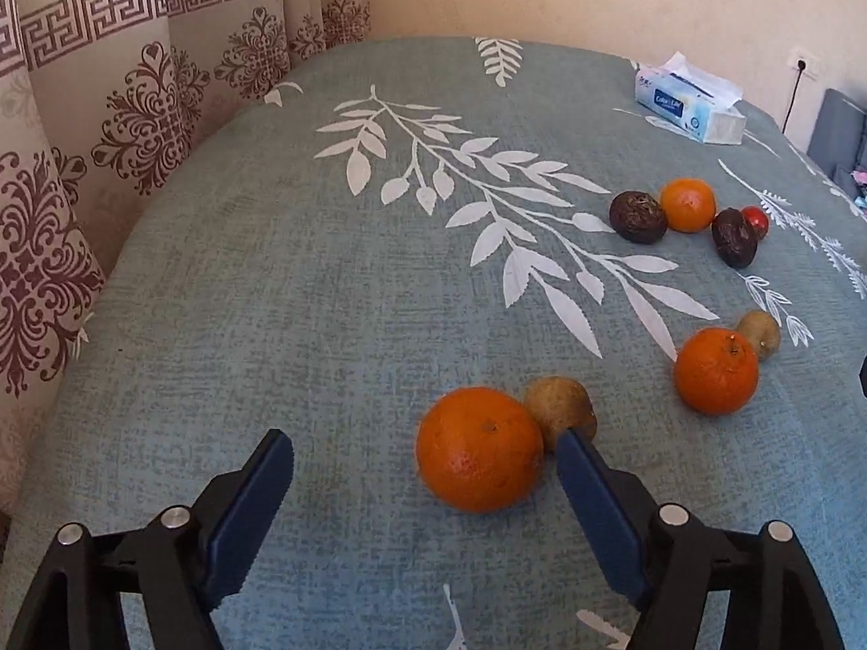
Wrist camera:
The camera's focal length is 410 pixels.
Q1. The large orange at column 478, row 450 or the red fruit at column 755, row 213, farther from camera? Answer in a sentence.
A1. The more distant is the red fruit.

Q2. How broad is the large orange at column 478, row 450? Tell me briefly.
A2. 38 millimeters or so.

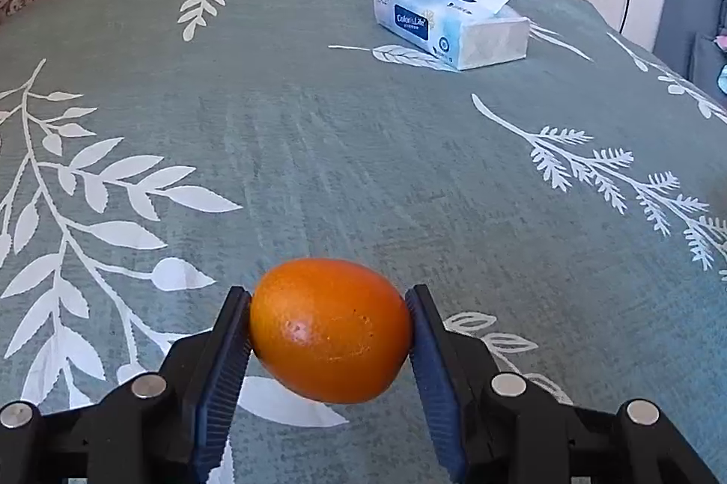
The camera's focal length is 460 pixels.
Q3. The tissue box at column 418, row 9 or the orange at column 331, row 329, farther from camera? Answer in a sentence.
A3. The more distant is the tissue box.

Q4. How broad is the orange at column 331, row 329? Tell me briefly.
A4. 38 millimeters or so.

